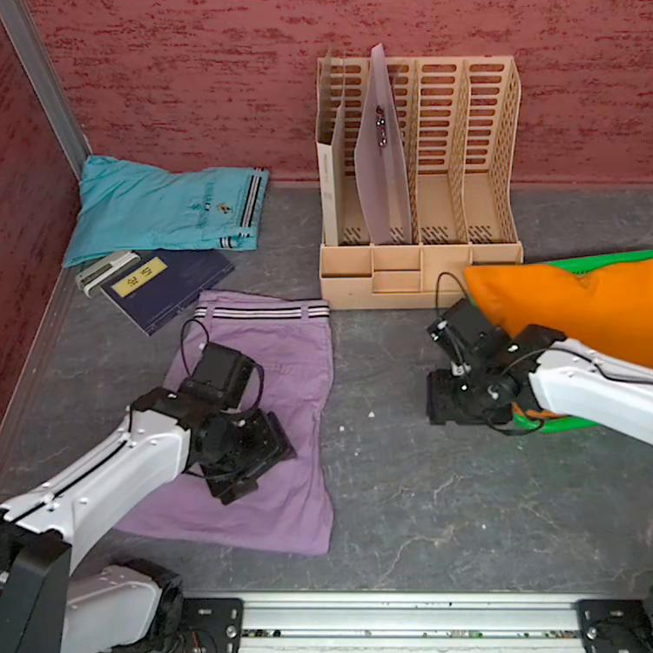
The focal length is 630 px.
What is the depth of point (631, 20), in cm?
99.3
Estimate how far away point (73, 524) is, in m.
0.461
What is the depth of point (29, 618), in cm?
40.9
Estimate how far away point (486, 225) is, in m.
1.167
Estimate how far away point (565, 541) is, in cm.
82.7
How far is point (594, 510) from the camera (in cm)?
86.1
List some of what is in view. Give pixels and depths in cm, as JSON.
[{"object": "folded teal shirt", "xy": [124, 207], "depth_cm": 115.5}, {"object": "cardboard sheet in organizer", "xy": [331, 159], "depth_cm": 87.3}, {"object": "lilac paper folder", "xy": [384, 207], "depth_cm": 119.1}]
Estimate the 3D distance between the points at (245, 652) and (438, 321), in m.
0.454
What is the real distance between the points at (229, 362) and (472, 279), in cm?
40.9
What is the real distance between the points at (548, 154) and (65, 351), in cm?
92.4
